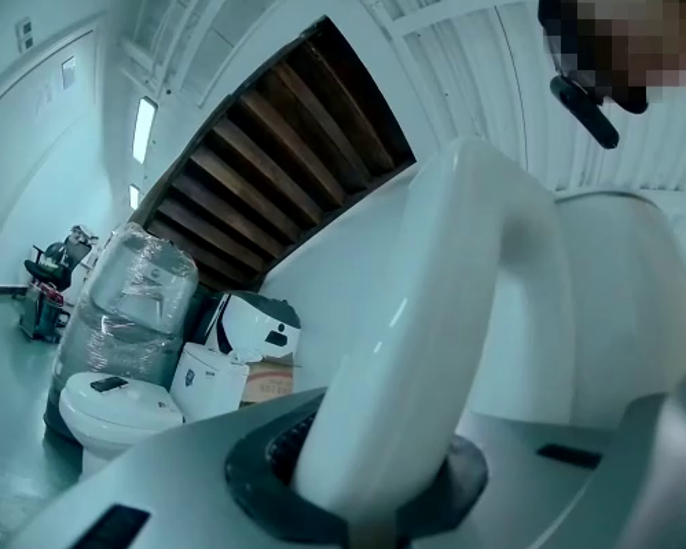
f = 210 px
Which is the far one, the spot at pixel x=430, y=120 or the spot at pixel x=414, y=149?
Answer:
The spot at pixel x=414, y=149
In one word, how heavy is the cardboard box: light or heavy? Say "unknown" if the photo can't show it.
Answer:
Unknown
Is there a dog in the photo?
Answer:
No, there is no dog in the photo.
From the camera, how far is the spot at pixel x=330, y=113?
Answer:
1.36 m
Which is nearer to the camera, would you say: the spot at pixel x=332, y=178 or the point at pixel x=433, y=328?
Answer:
The point at pixel x=433, y=328
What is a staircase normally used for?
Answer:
It is used for walking up or down between different levels of a building.
